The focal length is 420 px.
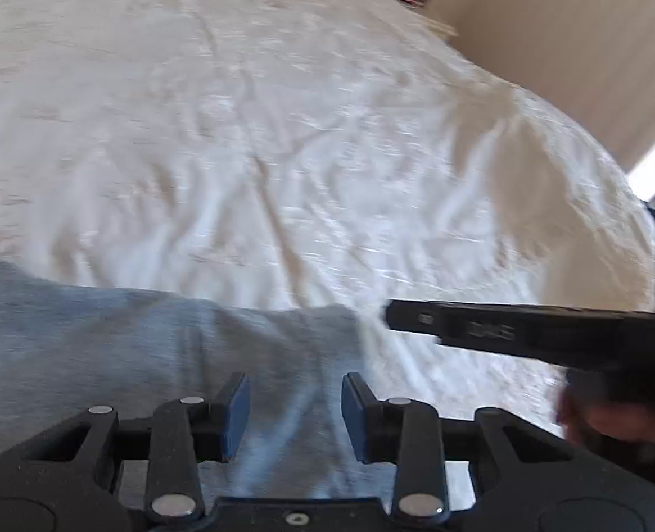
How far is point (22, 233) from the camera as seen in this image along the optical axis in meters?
0.287

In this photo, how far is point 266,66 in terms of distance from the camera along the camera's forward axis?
635mm

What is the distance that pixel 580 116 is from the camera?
1.633m

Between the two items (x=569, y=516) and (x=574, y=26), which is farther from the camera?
(x=574, y=26)

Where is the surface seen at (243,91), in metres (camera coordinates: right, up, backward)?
(-0.116, 0.248, -0.556)

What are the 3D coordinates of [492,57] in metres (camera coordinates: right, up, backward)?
(0.905, 1.142, -1.981)

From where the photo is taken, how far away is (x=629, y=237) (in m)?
0.567

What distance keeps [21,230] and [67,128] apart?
0.148 meters

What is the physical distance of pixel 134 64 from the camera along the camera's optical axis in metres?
0.496

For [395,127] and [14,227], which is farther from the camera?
[395,127]

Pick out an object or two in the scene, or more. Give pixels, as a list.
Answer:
- grey-blue marled pants (116, 345)

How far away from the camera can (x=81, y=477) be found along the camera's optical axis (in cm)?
5.9

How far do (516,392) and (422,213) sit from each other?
259 mm

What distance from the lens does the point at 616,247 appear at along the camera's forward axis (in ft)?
1.820

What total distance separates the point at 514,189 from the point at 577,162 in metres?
0.165

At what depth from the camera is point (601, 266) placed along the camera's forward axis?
54.1cm

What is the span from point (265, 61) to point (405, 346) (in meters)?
0.516

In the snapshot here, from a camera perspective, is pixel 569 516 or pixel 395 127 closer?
pixel 569 516
